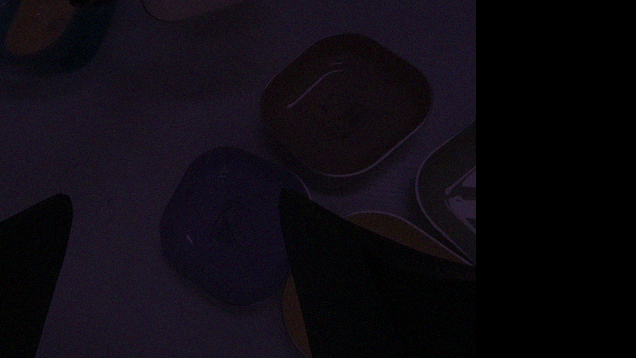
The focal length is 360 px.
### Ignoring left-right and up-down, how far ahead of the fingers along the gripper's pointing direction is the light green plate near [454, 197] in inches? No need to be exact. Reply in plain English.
Estimated 4 inches.

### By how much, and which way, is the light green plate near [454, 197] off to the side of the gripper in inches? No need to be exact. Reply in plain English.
10 inches to the right, more or less.

